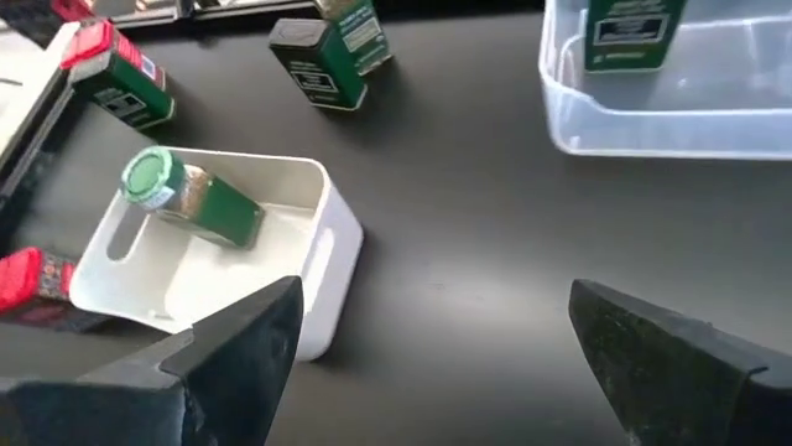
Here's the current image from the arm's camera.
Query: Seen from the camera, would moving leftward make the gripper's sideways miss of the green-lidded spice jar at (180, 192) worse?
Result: no
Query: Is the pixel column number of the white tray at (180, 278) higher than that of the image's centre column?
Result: no
